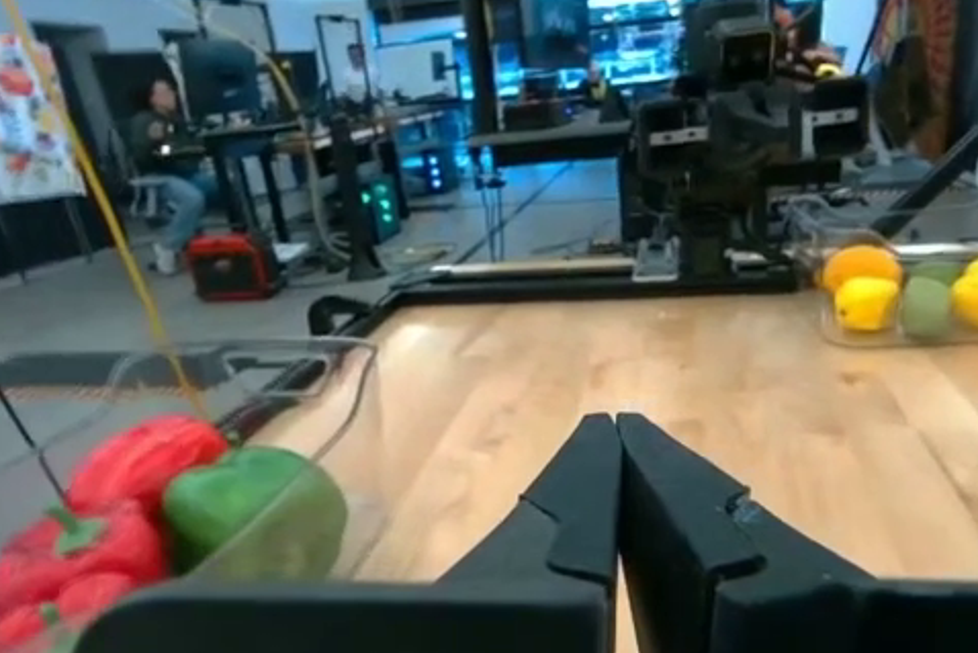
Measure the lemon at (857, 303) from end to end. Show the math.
True size ≈ 5.2 cm
Opposite edges: (833, 303), (895, 303)
Apparent size = 895 - 833 = 62 px
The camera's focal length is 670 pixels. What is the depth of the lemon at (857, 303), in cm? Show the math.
Depth = focal length × true size / apparent size = 670 × 5.2 / 62 = 56.2 cm
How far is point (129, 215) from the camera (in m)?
4.85
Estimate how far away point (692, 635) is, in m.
0.07
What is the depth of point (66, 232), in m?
5.36
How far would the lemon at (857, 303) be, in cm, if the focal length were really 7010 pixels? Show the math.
Depth = focal length × true size / apparent size = 7010 × 5.2 / 62 = 587.9 cm
